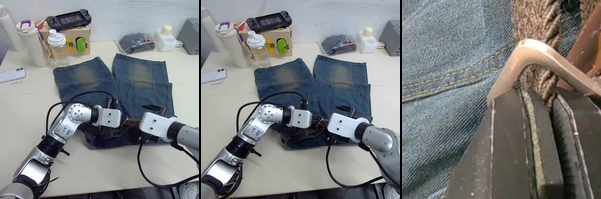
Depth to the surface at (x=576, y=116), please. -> 2.9 inches.
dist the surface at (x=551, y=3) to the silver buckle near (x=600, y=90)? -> 1.1 inches.
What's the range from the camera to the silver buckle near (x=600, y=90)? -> 3.7 inches.
